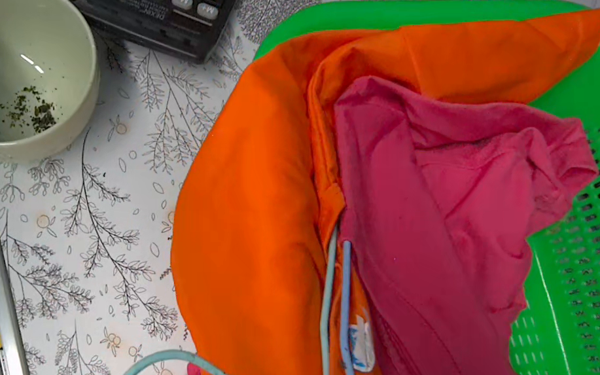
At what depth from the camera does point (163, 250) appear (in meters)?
0.305

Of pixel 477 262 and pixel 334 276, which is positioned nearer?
pixel 334 276

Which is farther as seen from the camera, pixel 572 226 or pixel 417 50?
pixel 572 226

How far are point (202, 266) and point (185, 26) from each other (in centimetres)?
19.5

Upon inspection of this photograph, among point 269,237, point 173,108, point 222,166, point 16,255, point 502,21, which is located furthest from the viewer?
point 173,108

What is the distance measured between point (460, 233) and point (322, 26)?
0.494 feet

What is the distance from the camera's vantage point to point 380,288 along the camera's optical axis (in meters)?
0.277

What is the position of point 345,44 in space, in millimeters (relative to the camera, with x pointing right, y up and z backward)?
(24, 77, -290)

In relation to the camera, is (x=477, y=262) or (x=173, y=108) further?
(x=173, y=108)

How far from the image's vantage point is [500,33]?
0.315 metres

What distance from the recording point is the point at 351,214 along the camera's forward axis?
260 millimetres

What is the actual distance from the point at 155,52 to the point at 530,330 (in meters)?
0.352

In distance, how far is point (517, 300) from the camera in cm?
31.7

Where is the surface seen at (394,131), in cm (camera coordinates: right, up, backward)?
(6.1, 3.3, -33.3)

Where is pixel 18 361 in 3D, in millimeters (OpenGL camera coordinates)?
(-183, -106, -246)

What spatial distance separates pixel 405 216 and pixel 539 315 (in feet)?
0.472

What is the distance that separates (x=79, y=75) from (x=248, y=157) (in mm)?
152

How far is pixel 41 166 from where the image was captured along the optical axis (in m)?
0.299

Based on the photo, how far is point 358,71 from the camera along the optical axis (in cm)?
30.6

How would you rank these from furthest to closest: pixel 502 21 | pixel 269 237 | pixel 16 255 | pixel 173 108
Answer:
pixel 173 108
pixel 502 21
pixel 16 255
pixel 269 237

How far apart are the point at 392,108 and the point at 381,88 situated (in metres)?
0.020

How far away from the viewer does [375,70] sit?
12.15 inches

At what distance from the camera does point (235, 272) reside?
0.726ft
